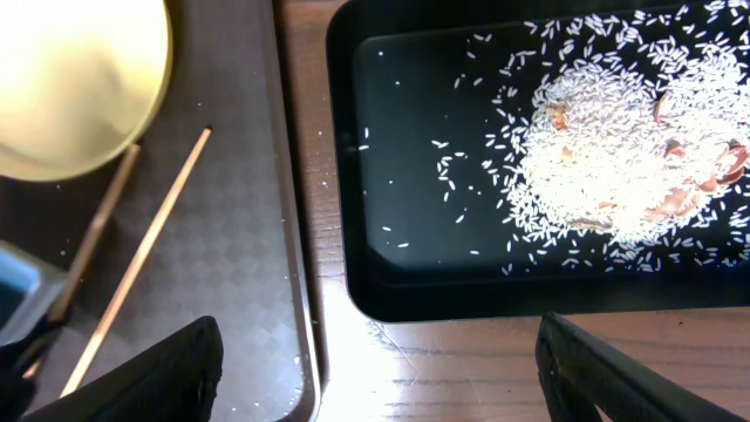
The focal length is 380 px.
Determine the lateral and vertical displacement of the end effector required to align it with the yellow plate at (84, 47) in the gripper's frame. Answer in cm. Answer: Left by 19.9 cm, up by 6.5 cm.
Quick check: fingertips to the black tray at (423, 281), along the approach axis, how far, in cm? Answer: Around 14.6 cm.
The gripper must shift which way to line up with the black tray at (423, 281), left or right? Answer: Right.
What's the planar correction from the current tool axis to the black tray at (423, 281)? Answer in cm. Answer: Right by 3.5 cm, down by 8.3 cm.
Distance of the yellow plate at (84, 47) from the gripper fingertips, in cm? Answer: Around 29.6 cm.
